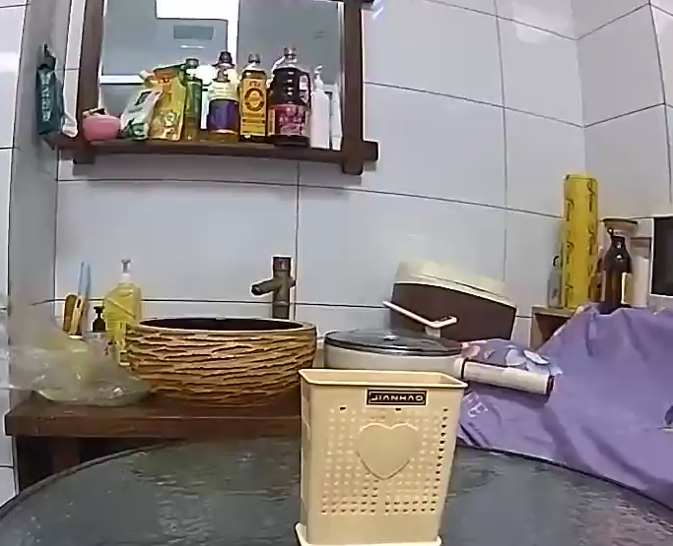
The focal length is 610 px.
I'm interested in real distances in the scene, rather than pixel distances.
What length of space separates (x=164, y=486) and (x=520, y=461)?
1.711ft

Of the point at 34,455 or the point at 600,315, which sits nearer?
the point at 34,455

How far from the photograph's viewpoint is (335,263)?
1563 millimetres

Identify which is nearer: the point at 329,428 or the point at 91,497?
the point at 329,428

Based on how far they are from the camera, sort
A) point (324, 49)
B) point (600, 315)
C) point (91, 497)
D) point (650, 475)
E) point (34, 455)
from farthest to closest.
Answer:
1. point (324, 49)
2. point (600, 315)
3. point (34, 455)
4. point (650, 475)
5. point (91, 497)

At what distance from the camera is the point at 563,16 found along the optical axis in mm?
1784

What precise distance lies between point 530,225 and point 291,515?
1.350m

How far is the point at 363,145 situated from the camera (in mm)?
1535

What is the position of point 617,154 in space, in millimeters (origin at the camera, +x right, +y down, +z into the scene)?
(831, -374, 1628)

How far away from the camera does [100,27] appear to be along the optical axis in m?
1.398

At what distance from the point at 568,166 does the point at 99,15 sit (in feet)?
4.561

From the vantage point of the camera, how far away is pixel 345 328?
61.67 inches

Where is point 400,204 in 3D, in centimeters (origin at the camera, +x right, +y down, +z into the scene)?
(17.3, -18.6, 161.3)

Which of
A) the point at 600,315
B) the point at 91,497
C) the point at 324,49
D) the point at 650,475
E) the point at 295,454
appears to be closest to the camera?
the point at 91,497

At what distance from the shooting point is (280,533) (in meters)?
0.537

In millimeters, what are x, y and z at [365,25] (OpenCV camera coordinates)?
(103, -699, 1602)

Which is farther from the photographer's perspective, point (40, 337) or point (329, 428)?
point (40, 337)

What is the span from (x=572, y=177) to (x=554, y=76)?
1.352 ft

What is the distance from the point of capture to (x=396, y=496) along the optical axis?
0.516 m

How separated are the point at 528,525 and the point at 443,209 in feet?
3.765

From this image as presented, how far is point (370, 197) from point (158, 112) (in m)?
0.582

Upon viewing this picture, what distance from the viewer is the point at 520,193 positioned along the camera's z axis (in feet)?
5.623

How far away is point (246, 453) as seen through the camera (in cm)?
80.9
